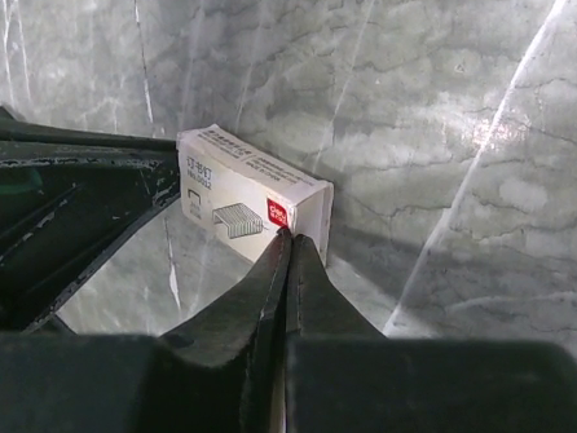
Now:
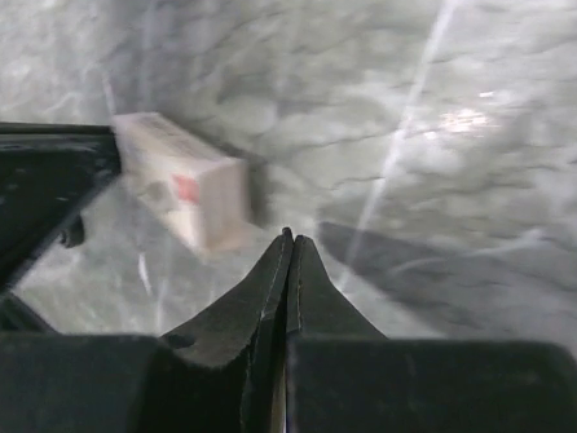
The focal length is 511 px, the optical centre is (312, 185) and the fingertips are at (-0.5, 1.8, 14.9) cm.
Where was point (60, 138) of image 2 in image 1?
[119, 153]
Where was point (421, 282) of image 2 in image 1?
[487, 321]
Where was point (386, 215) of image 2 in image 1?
[452, 247]
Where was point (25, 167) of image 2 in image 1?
[81, 182]
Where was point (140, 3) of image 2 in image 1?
[189, 10]
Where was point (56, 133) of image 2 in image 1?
[115, 147]
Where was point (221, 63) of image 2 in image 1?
[275, 77]
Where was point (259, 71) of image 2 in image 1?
[316, 87]
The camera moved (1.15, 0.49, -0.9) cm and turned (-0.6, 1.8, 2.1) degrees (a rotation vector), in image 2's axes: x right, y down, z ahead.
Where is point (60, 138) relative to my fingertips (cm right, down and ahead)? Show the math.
Same point in image 1: (119, 153)
Lens distortion: too large to triangulate
Depth ≈ 17.7 cm
Right of the camera = (x − centre x) × depth / focal length = (60 − 312) × 17.7 / 511 = -8.7 cm
Down from the camera = (y − centre y) × depth / focal length = (138 − 185) × 17.7 / 511 = -1.6 cm
From the fingertips = (right, down, depth) − fingertips = (-8.7, -1.6, 17.7) − (-0.5, 1.8, 14.9) = (-8.2, -3.4, 2.8) cm
If I closed now, would that point be between the fingertips? no
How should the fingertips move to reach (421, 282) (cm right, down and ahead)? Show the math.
Same point in image 1: (487, 321)
Lens distortion: small
With the camera's turn undone = (487, 321) rotated by (0.6, -1.8, -2.1) degrees = (473, 308)
Parallax in x = 473 − 421 = 52 px
Pixels from centre = 473 − 312 = 161 px
Depth = (focal length × move right − pixels from centre × move ahead) / parallax = (511 × 1.15 − 161 × (-0.9)) / 52 = (587.65 − (-144.9)) / 52 = 732.55 / 52 = 14.1 cm
Right of the camera = (x − centre x) × depth / focal length = (421 − 312) × 14.1 / 511 = 3.0 cm
Down from the camera = (y − centre y) × depth / focal length = (282 − 185) × 14.1 / 511 = 2.7 cm
From the fingertips = (right, down, depth) − fingertips = (3.0, 2.7, 14.1) − (-0.5, 1.8, 14.9) = (3.5, 0.9, -0.8) cm
If I closed now, would that point be between the fingertips? maybe
